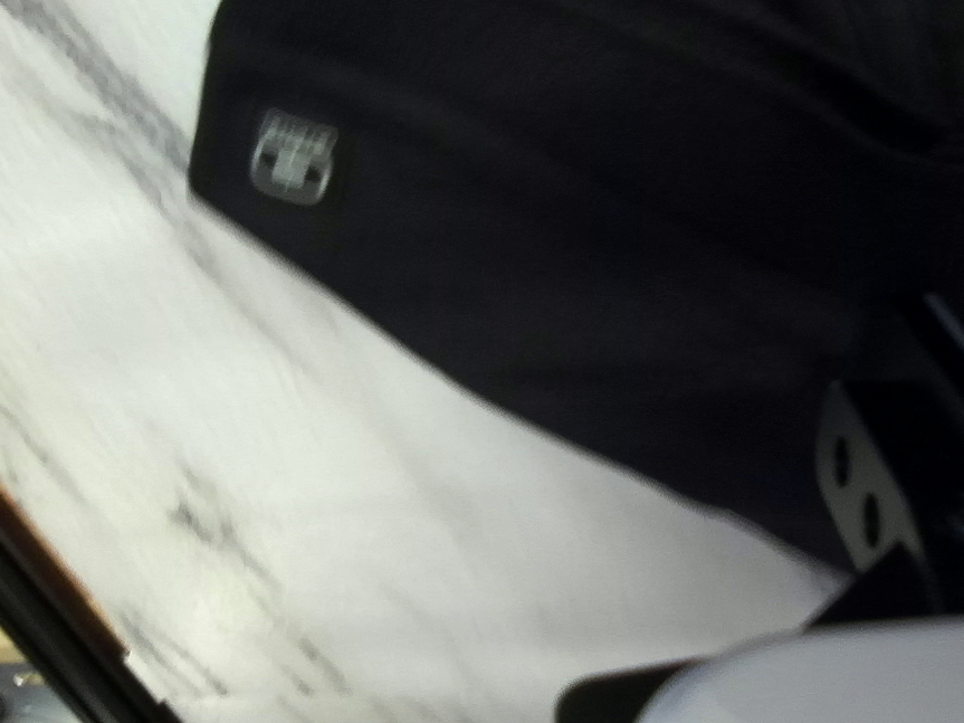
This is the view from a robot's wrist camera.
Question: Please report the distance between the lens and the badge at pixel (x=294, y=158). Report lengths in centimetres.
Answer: 24.4 centimetres or so.

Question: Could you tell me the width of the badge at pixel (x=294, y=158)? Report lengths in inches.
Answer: Something like 0.7 inches.

